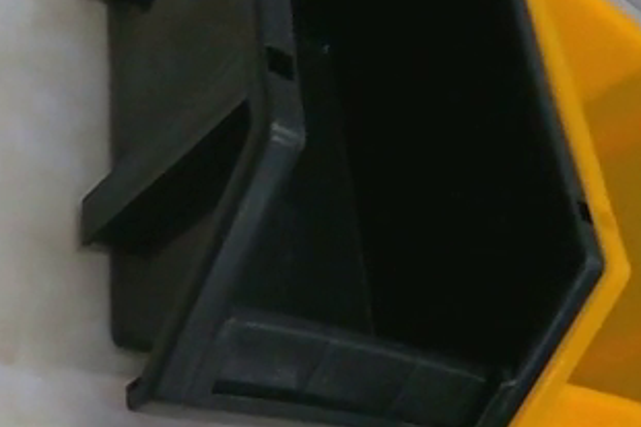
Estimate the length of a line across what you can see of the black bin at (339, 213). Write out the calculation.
Real size ≈ 13.0 cm
Opposite edges: (111, 129), (563, 136)
Apparent size = √((563 - 111)² + (136 - 129)²) = 452 px
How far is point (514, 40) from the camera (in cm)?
25.1
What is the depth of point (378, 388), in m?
0.207
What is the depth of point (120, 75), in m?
0.238
